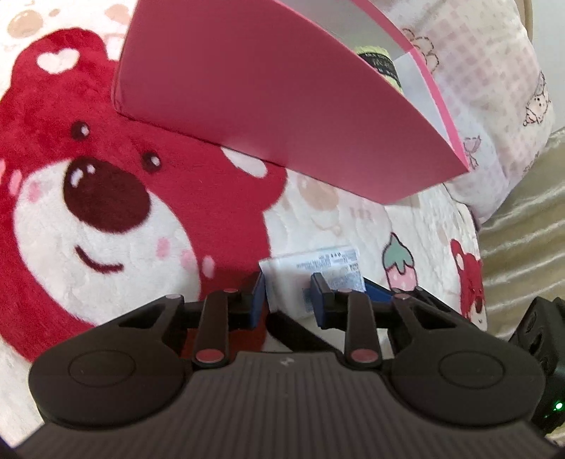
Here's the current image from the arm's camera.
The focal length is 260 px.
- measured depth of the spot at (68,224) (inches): 3.9
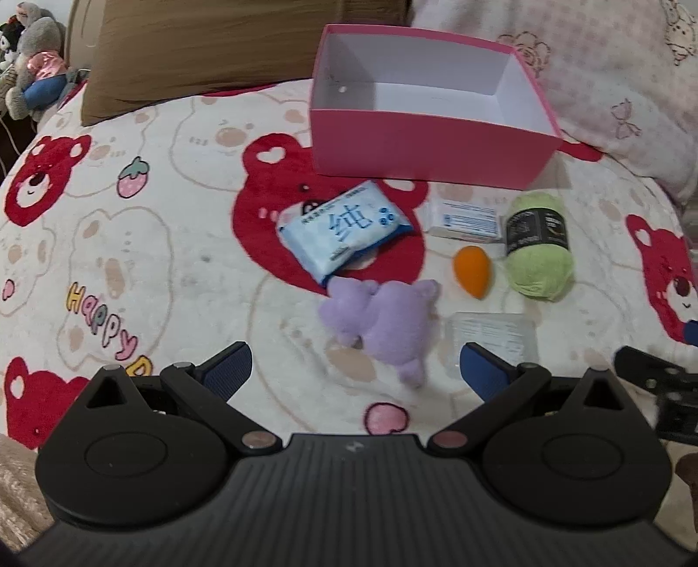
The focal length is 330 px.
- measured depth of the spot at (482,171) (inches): 14.1
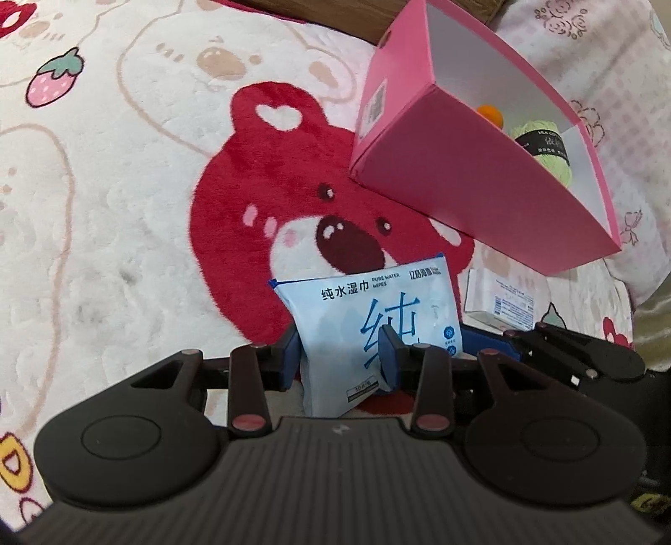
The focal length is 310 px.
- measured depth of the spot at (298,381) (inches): 6.4
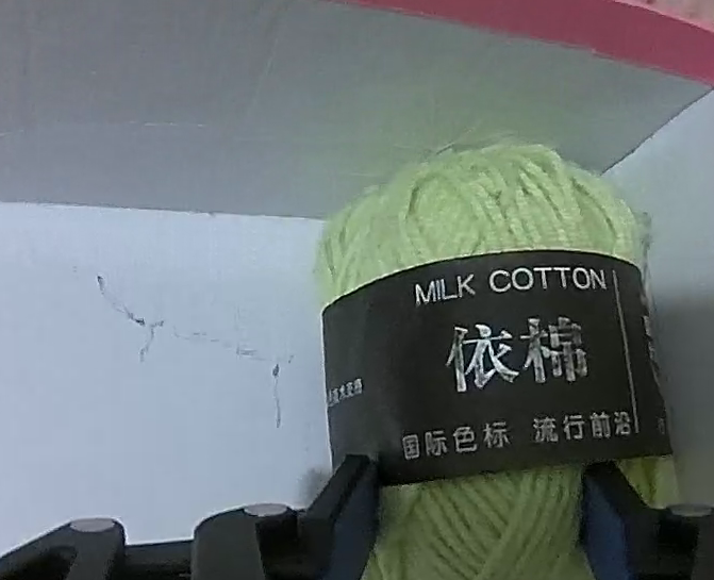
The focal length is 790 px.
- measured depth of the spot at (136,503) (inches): 7.1
